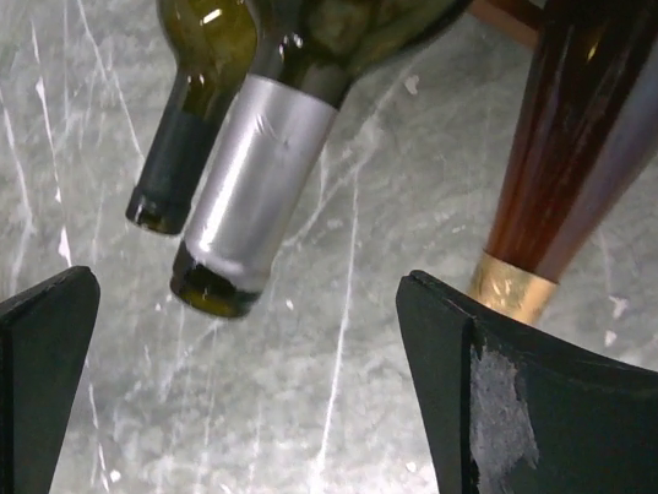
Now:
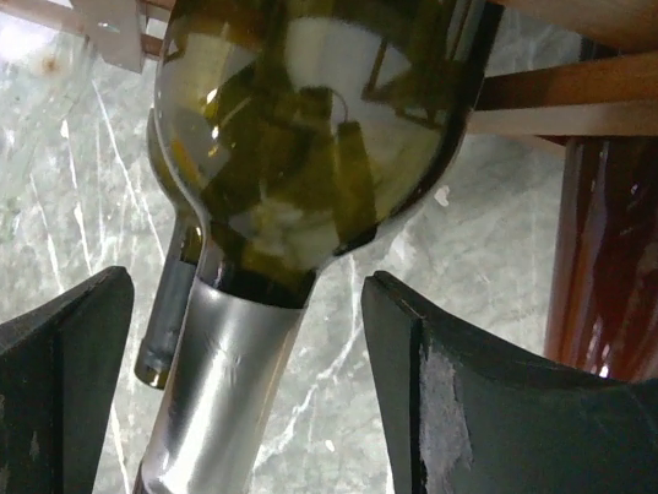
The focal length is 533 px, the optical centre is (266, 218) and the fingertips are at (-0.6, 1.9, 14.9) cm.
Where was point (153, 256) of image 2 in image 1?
[123, 132]
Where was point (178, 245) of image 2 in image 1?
[179, 97]
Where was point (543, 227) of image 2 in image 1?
[497, 115]
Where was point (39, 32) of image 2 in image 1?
out of view
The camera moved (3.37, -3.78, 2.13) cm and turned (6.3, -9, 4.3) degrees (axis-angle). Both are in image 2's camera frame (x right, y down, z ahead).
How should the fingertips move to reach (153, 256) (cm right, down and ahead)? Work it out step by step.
Match in image 1: (123, 132)
Lens distortion: small
Without the rotation = (123, 132) rotated by (-6.3, 9, -4.3) degrees = (207, 200)
Disparity in y = 200 - 256 = -56 px
Pixels from centre = 200 - 218 = -18 px
Depth = (focal length · move down - pixels from centre · move ahead) / disparity = (533 · (-3.78) - (-18) · 2.13) / (-56) = (-2014.74 - (-38.34)) / (-56) = -1976.4 / (-56) = 35.3 cm
Right of the camera = (x - centre x) · depth / focal length = (153 - 266) · 35.3 / 533 = -7.5 cm
Down from the camera = (y - centre y) · depth / focal length = (256 - 218) · 35.3 / 533 = 2.5 cm
From the fingertips = (right, down, depth) - fingertips = (-7.5, 2.5, 35.3) - (-0.6, 1.9, 14.9) = (-6.9, 0.6, 20.4) cm
Between the fingers? no
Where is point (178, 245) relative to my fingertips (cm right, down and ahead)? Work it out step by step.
Match in image 1: (179, 97)
Lens distortion: small
Without the rotation = (179, 97) rotated by (-6.3, 9, -4.3) degrees = (258, 162)
Disparity in y = 162 - 245 = -83 px
Pixels from centre = 162 - 218 = -56 px
Depth = (focal length · move down - pixels from centre · move ahead) / disparity = (533 · (-3.78) - (-56) · 2.13) / (-83) = (-2014.74 - (-119.28)) / (-83) = -1895.46 / (-83) = 22.8 cm
Right of the camera = (x - centre x) · depth / focal length = (178 - 266) · 22.8 / 533 = -3.8 cm
Down from the camera = (y - centre y) · depth / focal length = (245 - 218) · 22.8 / 533 = 1.2 cm
From the fingertips = (right, down, depth) - fingertips = (-3.8, 1.2, 22.8) - (-0.6, 1.9, 14.9) = (-3.2, -0.7, 7.9) cm
Between the fingers? no
